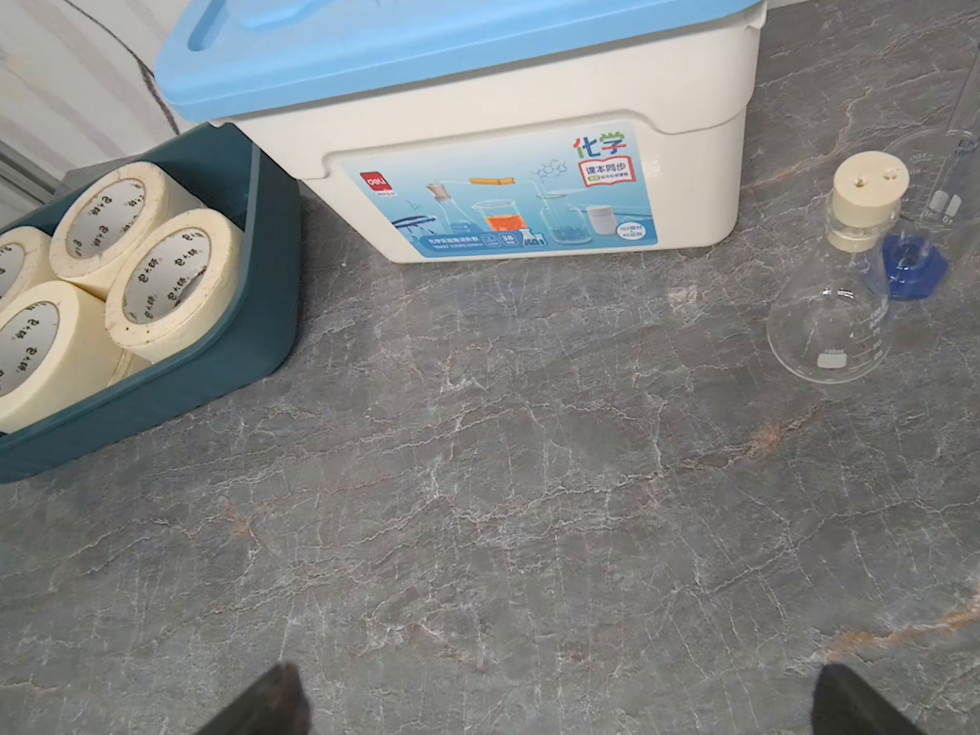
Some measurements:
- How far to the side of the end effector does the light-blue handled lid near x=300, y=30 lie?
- Should be 12.8 cm to the left.
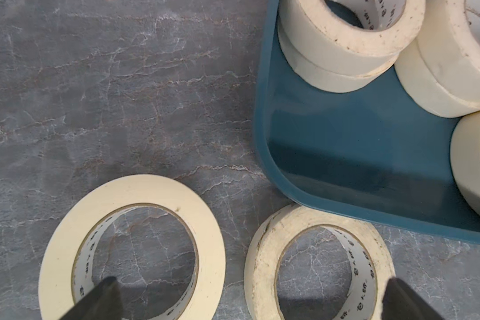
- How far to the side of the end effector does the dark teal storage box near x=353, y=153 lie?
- Should be 9.9 cm to the right.
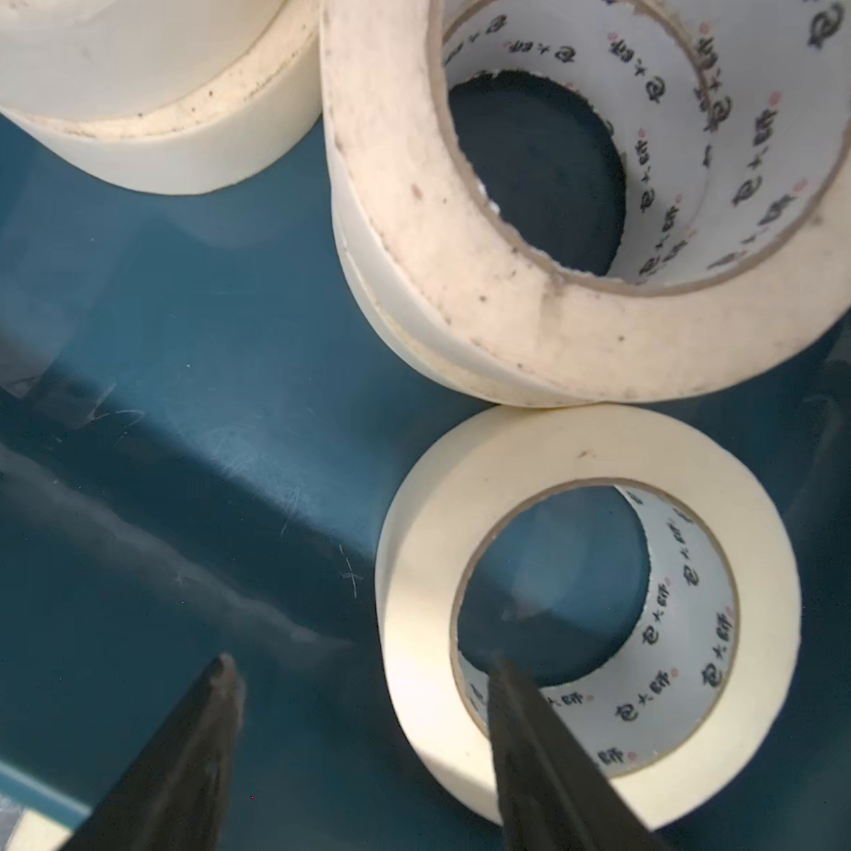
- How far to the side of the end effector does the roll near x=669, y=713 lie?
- Should be 9.0 cm to the right.
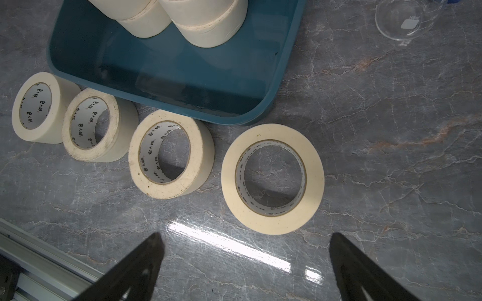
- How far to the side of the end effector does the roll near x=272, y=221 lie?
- Should be 2.9 cm to the right.
